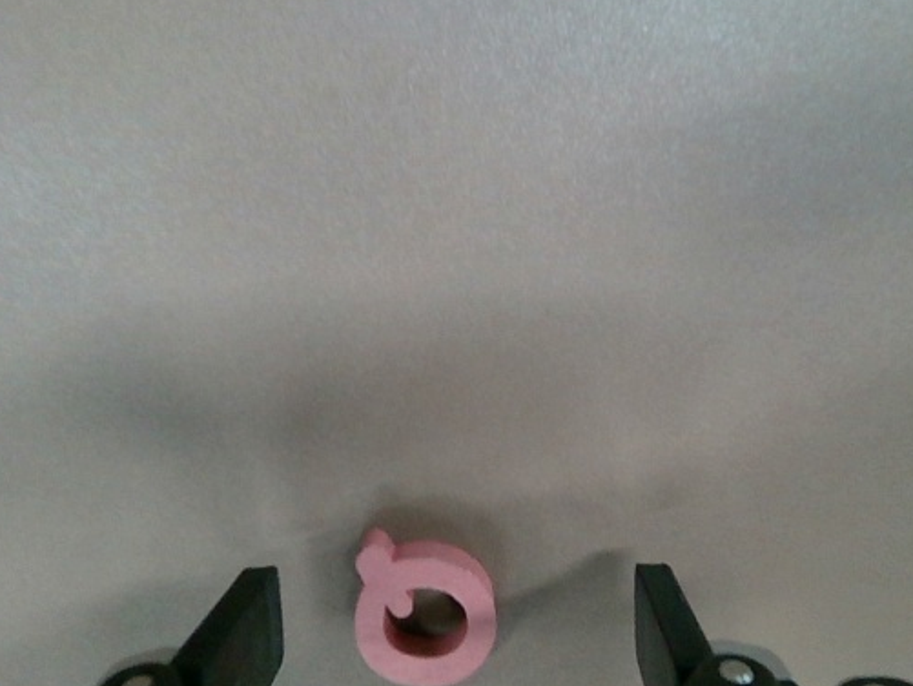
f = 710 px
[request] Compute the left/right, up/down and forward/back components of the move to the pink letter at x=427, y=613, in the hand frame.
[reply] Left 0.007 metres / down 0.007 metres / back 0.001 metres
